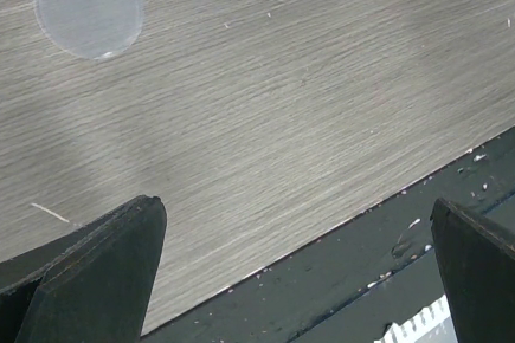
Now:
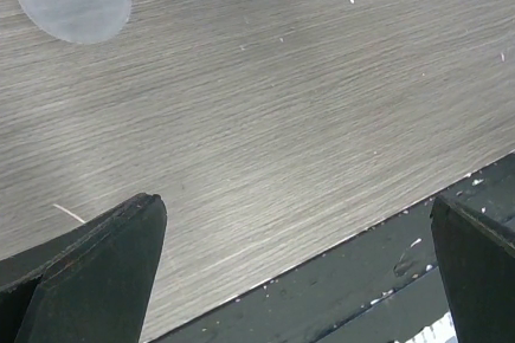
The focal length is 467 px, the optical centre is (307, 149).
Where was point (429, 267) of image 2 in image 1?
[428, 248]
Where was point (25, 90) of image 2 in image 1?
out of view
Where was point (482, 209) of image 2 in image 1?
[483, 186]
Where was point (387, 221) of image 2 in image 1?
[385, 203]
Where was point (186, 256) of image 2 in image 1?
[175, 249]
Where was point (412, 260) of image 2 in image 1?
[411, 241]
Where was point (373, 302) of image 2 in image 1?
[370, 285]
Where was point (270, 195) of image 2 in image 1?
[261, 182]
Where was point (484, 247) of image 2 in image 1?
on the gripper
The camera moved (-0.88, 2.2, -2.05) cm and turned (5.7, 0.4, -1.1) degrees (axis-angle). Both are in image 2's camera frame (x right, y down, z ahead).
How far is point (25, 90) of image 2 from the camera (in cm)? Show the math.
In image 1: out of view, so can't triangulate
Estimated depth ≈ 29.3 cm
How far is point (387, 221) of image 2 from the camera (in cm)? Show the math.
In image 1: (385, 203)
Lens distortion: small
With the camera's turn undone = (385, 203) rotated by (-5.7, -0.4, 1.1) degrees = (381, 252)
Shift in y = 252 - 221 = 31 px
Pixels from centre = 252 - 149 = 103 px
Depth = (focal length * move down - pixels from centre * move ahead) / shift = (467 * 2.2 - 103 * (-2.05)) / 31 = (1027.4 - (-211.15)) / 31 = 1238.55 / 31 = 40.0 cm
